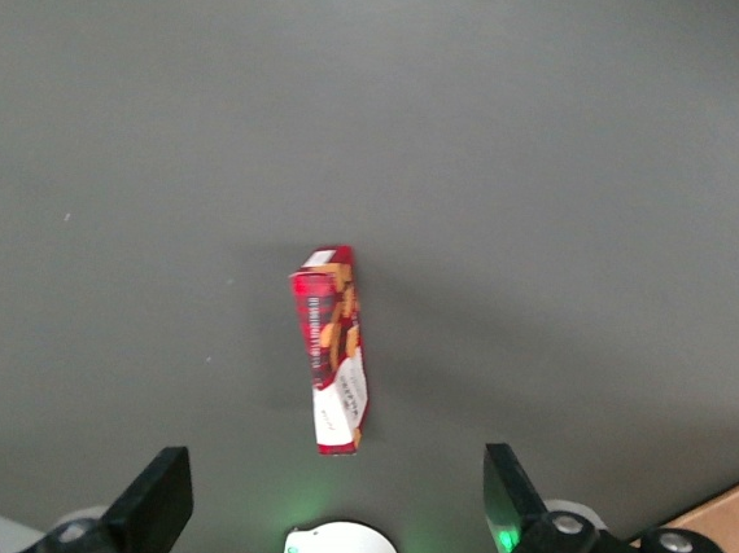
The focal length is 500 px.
Question: For this image, determine the depth of the point at (210, 153).
Answer: 567 millimeters

Question: Could you estimate how far the point at (549, 18) is from the camera?
Answer: 488 millimeters

Question: Can you measure the point at (446, 534) to the point at (359, 551)?
Answer: 124 millimeters

Question: Estimate depth: the point at (69, 387).
Answer: 687 millimeters

Question: Does the point at (543, 418) sit beyond the 1500 millimeters mark from the camera? Write 1 for yes and 0 for no.
Answer: 0

Question: What's the camera's distance to the point at (301, 100)?
Answer: 538 millimeters

